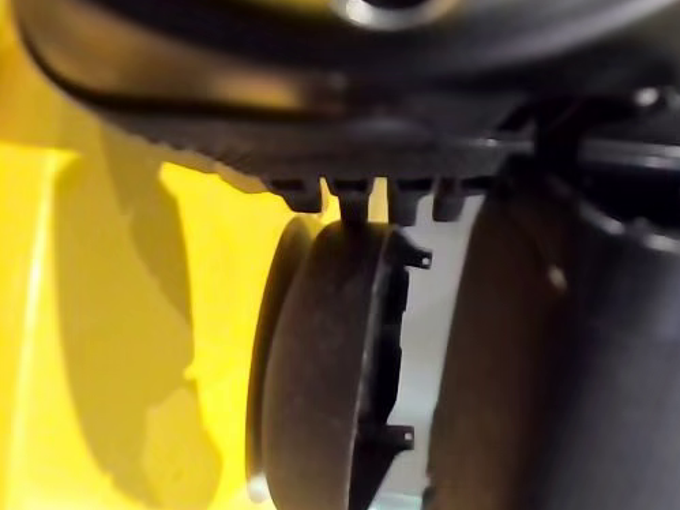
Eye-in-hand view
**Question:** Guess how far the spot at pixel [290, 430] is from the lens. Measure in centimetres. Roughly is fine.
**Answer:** ~14 cm

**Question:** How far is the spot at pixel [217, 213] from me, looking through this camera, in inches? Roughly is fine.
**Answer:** ~5 in

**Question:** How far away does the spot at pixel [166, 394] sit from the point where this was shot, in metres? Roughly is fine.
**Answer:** ~0.11 m

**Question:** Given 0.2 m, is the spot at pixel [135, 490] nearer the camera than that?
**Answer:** yes

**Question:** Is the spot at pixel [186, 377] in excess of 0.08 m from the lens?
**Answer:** yes

